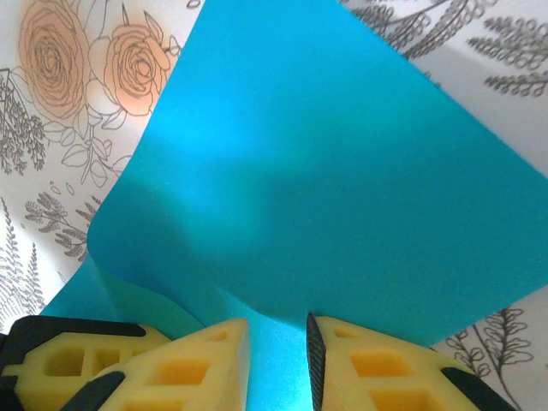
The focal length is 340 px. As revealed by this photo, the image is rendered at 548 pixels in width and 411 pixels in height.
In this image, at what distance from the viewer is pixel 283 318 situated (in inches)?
3.83

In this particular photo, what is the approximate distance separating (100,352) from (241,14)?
0.107 metres

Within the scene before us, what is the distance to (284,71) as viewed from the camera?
0.077m

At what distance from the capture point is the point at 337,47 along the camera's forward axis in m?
0.071

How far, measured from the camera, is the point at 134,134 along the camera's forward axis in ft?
0.353

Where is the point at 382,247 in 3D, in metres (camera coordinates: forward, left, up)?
(0.077, -0.025, -0.010)

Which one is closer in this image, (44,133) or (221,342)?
(221,342)

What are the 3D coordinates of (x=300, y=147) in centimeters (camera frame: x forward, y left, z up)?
(8.0, -0.6, 1.4)

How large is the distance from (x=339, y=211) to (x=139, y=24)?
78 mm

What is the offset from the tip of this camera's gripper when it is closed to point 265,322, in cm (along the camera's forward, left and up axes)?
(0.8, 0.4, 0.0)

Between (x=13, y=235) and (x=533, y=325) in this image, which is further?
(x=13, y=235)

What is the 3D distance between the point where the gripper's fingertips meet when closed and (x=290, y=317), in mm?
5

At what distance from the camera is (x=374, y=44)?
6.8 cm

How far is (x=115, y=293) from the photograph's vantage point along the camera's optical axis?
13.4cm

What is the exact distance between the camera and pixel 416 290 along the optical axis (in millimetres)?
77

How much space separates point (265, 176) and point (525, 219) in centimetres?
5.7

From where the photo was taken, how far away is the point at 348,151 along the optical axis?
7.5 centimetres

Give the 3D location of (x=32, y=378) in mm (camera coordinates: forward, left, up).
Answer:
(90, 67, -47)

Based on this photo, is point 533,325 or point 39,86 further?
point 39,86

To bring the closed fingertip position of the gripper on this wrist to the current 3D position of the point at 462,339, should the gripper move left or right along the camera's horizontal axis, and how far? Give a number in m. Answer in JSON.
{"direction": "right", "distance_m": 0.042}

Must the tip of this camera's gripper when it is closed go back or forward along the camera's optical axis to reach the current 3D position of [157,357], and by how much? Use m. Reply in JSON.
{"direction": "back", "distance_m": 0.025}

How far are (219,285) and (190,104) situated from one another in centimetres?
5.5

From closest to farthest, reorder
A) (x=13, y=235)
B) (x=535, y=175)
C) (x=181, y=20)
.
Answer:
(x=535, y=175) → (x=181, y=20) → (x=13, y=235)

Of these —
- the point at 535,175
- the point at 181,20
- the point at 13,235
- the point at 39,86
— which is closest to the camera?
the point at 535,175

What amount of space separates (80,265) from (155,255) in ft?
0.153

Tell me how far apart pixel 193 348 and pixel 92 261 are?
0.086 meters

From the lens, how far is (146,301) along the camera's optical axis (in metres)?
0.126
